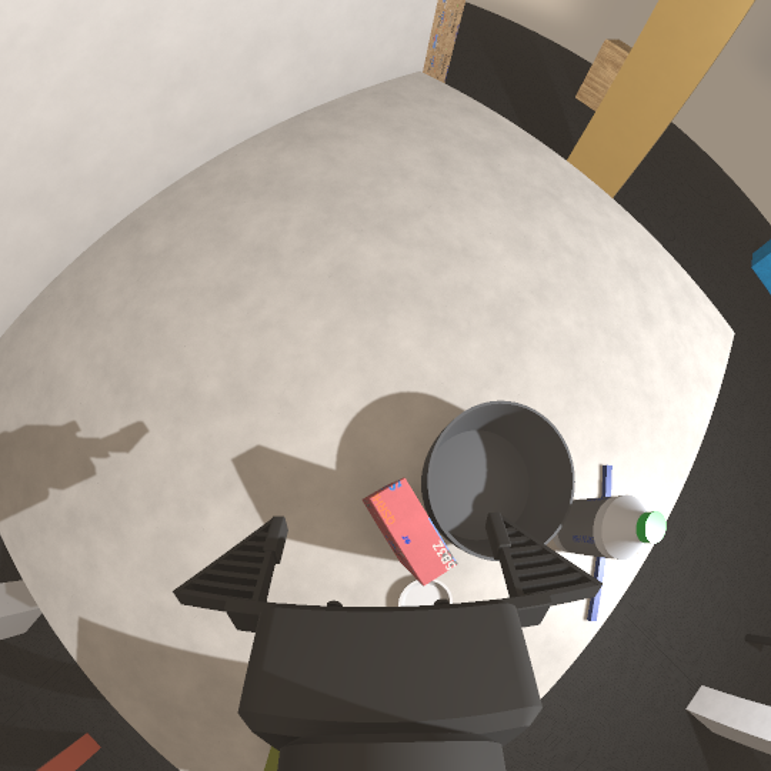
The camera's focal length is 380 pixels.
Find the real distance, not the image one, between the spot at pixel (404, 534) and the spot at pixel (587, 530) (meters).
0.205 metres
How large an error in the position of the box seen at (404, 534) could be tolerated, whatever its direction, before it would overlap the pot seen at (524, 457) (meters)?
0.012 metres
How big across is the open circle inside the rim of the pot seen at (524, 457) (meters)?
0.148 metres
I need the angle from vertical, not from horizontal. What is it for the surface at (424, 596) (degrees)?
90°
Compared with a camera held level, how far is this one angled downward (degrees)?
71°
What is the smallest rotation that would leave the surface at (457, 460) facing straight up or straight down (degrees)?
0°
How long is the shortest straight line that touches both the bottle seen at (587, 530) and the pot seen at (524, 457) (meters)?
0.030 metres
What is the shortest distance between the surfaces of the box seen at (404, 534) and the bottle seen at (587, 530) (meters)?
0.157 metres
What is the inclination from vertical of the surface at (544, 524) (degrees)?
5°
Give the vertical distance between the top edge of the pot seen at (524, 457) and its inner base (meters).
0.077 metres
